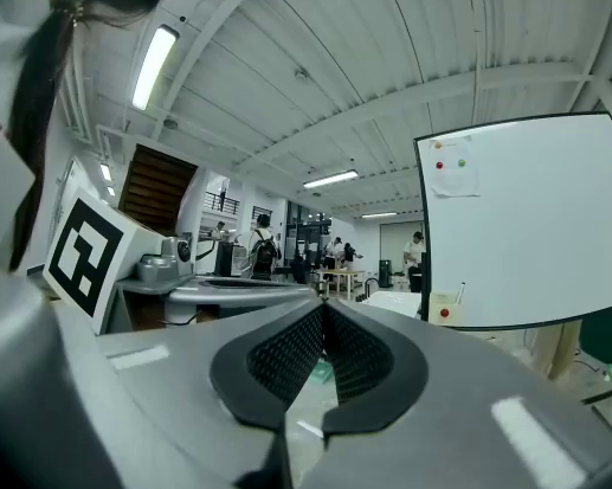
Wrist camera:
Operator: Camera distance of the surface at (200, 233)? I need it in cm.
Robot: 312.8 centimeters
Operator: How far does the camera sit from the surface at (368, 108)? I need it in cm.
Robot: 146.0 centimeters
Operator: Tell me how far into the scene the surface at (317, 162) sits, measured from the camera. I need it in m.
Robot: 2.870 meters
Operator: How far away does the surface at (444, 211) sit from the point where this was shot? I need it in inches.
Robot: 22.1 inches
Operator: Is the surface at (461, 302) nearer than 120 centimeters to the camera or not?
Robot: yes
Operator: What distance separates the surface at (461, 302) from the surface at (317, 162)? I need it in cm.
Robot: 290.0 centimeters
